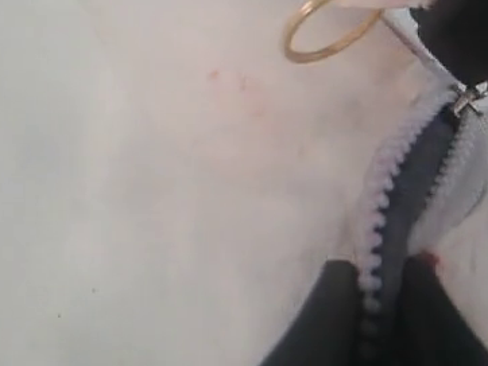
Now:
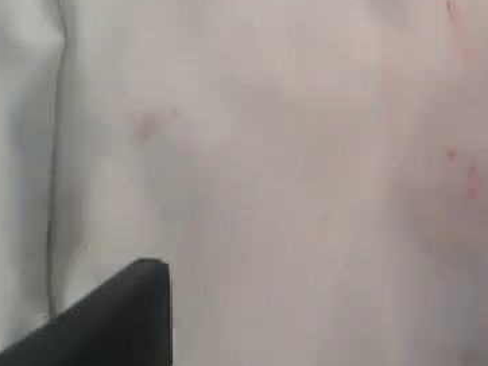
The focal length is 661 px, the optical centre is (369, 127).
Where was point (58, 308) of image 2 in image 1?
on the gripper
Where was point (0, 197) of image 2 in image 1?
out of view
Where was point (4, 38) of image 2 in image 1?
out of view
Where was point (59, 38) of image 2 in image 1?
out of view
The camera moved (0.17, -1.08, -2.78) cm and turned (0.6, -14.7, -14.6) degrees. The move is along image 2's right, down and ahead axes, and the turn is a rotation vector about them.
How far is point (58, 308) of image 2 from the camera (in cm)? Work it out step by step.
Same point in image 1: it moves with the camera, so can't triangulate
Depth ~ 9.3 cm
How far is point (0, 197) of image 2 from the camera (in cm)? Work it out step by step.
Same point in image 1: out of view, so can't triangulate
Depth ~ 23.5 cm
